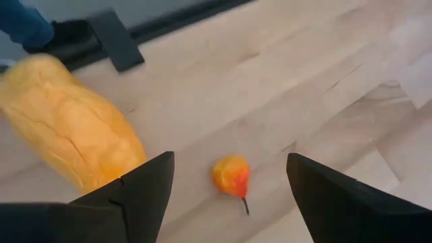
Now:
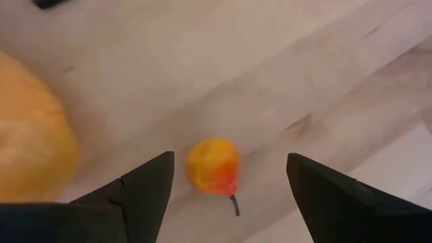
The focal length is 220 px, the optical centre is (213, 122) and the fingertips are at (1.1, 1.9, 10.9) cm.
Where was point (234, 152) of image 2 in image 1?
[246, 163]
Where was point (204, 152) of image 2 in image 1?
[225, 163]
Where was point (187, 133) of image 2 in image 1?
[213, 152]
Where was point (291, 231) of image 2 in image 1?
[289, 229]
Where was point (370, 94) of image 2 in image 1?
[336, 128]
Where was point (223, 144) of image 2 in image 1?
[238, 157]
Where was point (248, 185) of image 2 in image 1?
[254, 191]
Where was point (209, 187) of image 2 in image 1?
[229, 188]
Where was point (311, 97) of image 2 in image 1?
[295, 129]
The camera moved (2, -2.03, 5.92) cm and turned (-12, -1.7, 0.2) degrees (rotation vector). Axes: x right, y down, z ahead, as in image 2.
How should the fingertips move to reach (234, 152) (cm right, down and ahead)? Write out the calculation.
In image 1: (246, 163)
Lens distortion: small
Without the rotation = (246, 163) rotated by (12, 1.7, -0.2) degrees = (252, 116)
Shift in y = 116 - 152 = -36 px
Pixels from centre = 116 - 122 = -6 px
Depth = (focal length * move down - pixels from centre * move ahead) / shift = (220 * (-2.03) - (-6) * 5.92) / (-36) = (-446.6 - (-35.52)) / (-36) = -411.08 / (-36) = 11.4 cm
Right of the camera = (x - centre x) * depth / focal length = (234 - 213) * 11.4 / 220 = 1.1 cm
Down from the camera = (y - centre y) * depth / focal length = (152 - 122) * 11.4 / 220 = 1.6 cm
From the fingertips = (right, down, depth) - fingertips = (1.1, 1.6, 11.4) - (1.1, 1.9, 10.9) = (0.0, -0.3, 0.5) cm
Would closing now pinch that exact spot? maybe
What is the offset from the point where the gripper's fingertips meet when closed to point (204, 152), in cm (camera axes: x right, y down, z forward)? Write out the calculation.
In image 1: (225, 163)
Lens distortion: small
Without the rotation = (225, 163) rotated by (12, 1.7, -0.2) degrees = (231, 116)
Shift in y = 116 - 152 = -36 px
Pixels from centre = 116 - 122 = -6 px
Depth = (focal length * move down - pixels from centre * move ahead) / shift = (220 * (-2.03) - (-6) * 5.92) / (-36) = (-446.6 - (-35.52)) / (-36) = -411.08 / (-36) = 11.4 cm
Right of the camera = (x - centre x) * depth / focal length = (204 - 213) * 11.4 / 220 = -0.5 cm
Down from the camera = (y - centre y) * depth / focal length = (152 - 122) * 11.4 / 220 = 1.6 cm
From the fingertips = (right, down, depth) - fingertips = (-0.5, 1.6, 11.4) - (1.1, 1.9, 10.9) = (-1.6, -0.3, 0.5) cm
Would closing now pinch that exact spot? maybe
